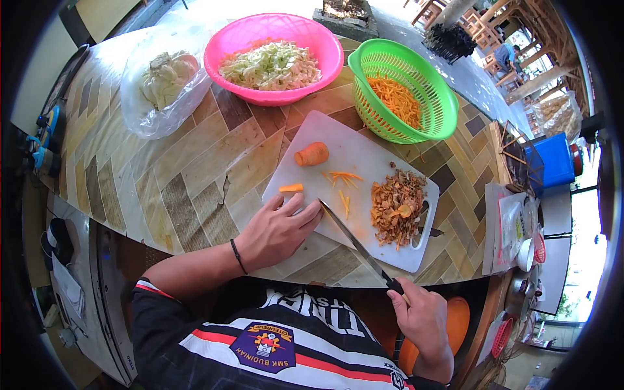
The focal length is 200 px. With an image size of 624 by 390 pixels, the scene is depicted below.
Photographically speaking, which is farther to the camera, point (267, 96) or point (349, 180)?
point (349, 180)

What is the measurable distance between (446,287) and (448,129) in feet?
2.193

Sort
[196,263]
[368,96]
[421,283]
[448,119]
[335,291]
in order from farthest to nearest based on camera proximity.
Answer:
[335,291] → [421,283] → [448,119] → [368,96] → [196,263]

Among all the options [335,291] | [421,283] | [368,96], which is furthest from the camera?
[335,291]

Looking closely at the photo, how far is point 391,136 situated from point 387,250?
0.205 meters

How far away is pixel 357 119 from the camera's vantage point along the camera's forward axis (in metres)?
0.379

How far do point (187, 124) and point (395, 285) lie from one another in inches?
17.75

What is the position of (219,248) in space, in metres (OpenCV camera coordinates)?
(-0.123, 0.079, 0.243)

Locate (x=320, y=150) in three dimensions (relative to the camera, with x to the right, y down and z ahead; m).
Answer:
(0.018, -0.064, 0.323)

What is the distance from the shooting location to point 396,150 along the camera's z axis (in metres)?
0.386

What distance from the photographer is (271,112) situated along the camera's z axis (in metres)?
0.347

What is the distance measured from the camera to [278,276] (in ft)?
0.975

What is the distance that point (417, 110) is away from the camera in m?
0.377

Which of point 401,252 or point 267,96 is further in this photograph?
point 401,252

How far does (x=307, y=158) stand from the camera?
31.4 cm

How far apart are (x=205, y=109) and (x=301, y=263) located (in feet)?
1.079

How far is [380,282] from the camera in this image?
0.333 meters

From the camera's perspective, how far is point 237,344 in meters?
0.145

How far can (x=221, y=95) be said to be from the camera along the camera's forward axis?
33.5 cm

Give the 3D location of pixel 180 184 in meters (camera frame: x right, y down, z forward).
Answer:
(-0.221, -0.008, 0.291)

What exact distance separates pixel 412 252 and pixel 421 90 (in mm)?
356

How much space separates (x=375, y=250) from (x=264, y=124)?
300 mm

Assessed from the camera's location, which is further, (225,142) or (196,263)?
(225,142)
